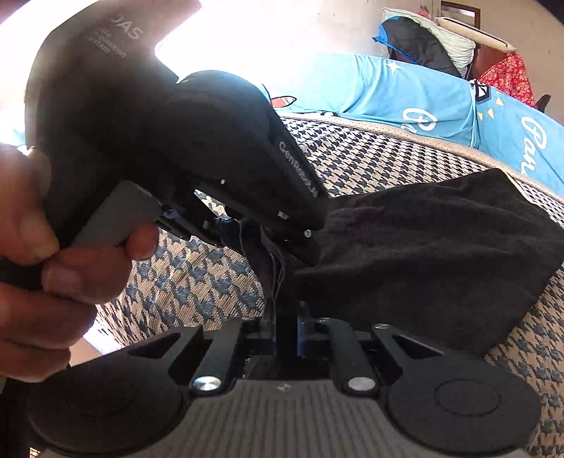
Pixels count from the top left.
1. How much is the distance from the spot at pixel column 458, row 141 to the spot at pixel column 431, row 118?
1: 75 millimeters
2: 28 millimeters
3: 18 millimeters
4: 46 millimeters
1
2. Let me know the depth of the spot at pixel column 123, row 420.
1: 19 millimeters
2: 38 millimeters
2
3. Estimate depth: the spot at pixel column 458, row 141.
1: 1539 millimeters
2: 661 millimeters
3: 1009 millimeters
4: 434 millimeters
4
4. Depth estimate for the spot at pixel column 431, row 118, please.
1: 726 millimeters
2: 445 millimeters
2
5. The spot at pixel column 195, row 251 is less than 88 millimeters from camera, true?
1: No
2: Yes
1
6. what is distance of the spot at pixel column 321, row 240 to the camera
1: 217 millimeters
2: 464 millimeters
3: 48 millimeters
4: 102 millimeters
1
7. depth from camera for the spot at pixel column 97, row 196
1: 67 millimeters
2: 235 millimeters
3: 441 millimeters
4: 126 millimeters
1
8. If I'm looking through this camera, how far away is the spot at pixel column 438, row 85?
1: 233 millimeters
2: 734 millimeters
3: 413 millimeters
3
